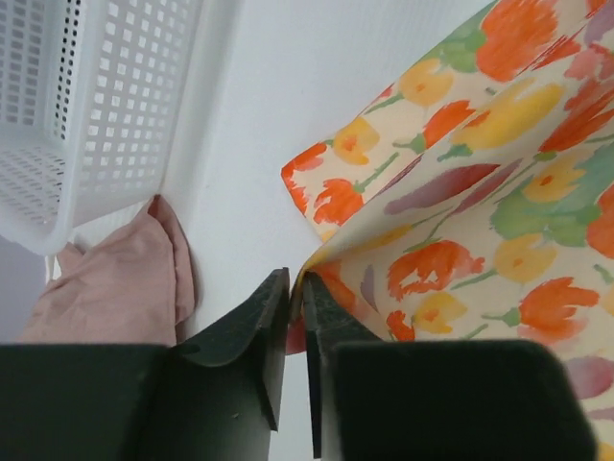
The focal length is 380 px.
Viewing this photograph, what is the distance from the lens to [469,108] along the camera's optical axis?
208 millimetres

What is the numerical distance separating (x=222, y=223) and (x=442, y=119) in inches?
7.33

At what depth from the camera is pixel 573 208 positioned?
7.38 inches

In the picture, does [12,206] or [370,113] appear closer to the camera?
[370,113]

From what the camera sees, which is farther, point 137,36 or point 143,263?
point 143,263

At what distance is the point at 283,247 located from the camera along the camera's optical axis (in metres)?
0.285

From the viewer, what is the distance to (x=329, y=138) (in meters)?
0.255

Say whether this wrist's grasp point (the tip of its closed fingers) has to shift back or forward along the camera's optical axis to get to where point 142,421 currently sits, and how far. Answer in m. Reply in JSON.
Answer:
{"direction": "back", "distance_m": 0.114}

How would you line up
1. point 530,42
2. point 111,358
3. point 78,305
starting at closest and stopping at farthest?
point 111,358 < point 530,42 < point 78,305

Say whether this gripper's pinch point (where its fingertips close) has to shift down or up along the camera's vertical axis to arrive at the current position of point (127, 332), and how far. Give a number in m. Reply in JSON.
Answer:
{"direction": "down", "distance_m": 0.061}

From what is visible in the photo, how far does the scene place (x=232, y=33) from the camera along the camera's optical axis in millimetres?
286

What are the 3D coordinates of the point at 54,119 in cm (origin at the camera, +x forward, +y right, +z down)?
(40.1, -27.6, -12.5)

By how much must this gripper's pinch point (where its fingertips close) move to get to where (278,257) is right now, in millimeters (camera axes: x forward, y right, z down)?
(139, -18, 1)

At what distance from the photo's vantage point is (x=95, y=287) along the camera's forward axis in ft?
1.048

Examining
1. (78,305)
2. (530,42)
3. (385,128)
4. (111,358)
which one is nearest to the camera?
(111,358)

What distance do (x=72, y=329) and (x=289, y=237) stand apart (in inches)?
7.77

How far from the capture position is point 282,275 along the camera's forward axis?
0.453ft

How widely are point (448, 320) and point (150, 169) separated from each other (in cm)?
25.4

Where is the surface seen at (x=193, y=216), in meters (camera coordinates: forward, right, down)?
(0.325, -0.101, -0.017)

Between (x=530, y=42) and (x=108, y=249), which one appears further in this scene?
(x=108, y=249)

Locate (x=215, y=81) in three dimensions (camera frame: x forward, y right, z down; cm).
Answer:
(29.8, -7.5, -12.3)

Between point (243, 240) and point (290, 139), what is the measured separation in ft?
0.291

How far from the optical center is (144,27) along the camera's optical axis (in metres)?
0.245

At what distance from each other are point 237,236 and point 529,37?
230 millimetres

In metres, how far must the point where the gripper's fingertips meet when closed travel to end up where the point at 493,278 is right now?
0.121

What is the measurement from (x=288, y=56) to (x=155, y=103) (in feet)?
0.348

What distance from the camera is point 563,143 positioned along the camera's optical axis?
18.2 cm
